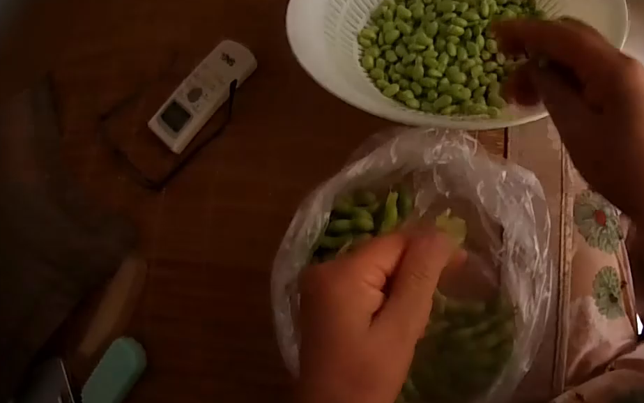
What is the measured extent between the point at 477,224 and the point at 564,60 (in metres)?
0.192

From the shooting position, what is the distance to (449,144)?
0.320m

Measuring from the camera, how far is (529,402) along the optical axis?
0.957 ft

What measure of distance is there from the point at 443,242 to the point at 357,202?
0.524 feet

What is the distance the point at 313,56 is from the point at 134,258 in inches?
9.93

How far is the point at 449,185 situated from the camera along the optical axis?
358 mm

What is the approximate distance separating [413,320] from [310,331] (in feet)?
0.169

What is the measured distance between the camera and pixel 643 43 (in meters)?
0.860

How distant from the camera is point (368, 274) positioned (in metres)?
0.206

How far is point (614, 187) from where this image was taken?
0.587ft

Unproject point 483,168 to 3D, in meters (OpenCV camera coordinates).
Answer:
(0.132, -0.030, 0.338)

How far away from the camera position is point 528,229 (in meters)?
0.325

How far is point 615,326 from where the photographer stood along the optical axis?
34.3cm

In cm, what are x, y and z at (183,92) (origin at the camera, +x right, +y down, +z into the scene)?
(-15.3, -11.9, 43.2)

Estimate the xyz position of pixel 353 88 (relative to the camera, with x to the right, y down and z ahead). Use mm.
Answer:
(20, -85, 318)

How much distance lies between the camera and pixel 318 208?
314mm
